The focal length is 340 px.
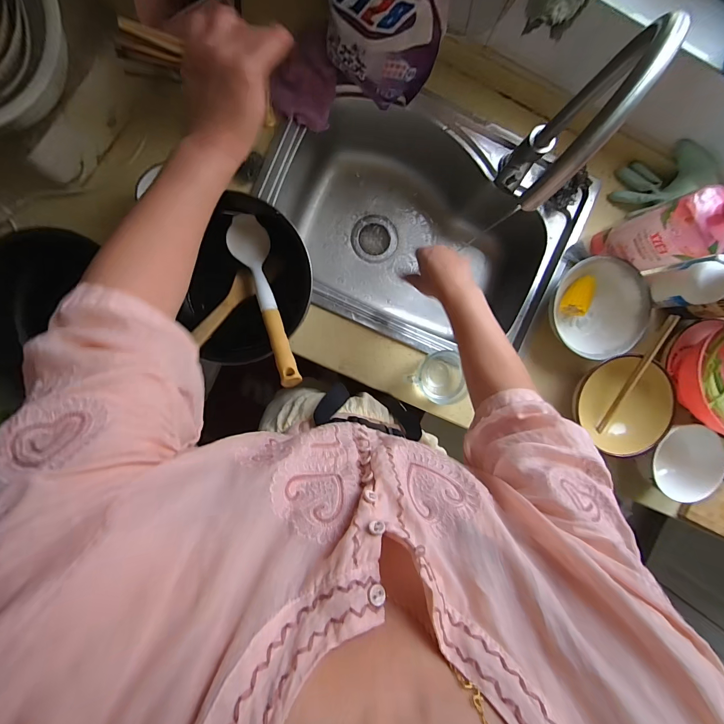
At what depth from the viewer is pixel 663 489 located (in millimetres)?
637

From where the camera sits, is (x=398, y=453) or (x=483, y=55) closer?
(x=398, y=453)

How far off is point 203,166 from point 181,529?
319 millimetres

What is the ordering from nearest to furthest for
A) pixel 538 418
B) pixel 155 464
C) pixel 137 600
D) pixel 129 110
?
pixel 137 600, pixel 155 464, pixel 538 418, pixel 129 110

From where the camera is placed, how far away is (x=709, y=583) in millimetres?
1143

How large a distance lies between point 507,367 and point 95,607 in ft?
1.318

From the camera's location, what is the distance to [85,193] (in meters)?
0.593

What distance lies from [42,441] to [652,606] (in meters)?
0.386

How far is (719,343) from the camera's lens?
58.1 cm

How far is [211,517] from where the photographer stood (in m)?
0.207

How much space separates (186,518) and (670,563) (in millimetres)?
1735

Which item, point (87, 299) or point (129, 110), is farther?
point (129, 110)

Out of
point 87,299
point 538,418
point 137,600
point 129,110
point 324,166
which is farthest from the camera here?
point 324,166

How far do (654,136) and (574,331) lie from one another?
339mm

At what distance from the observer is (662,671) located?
17.8 cm

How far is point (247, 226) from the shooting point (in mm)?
524

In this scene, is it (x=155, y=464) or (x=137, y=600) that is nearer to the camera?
(x=137, y=600)

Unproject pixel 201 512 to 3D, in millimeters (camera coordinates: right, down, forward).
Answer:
(-98, 92, 206)

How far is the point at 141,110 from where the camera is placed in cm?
57.7

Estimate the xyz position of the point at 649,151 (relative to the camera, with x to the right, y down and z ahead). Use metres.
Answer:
(0.492, -0.359, 0.586)

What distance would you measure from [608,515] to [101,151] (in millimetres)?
848

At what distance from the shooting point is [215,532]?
202mm

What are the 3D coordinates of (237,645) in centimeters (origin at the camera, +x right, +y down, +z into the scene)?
(-5.9, 13.5, 16.0)
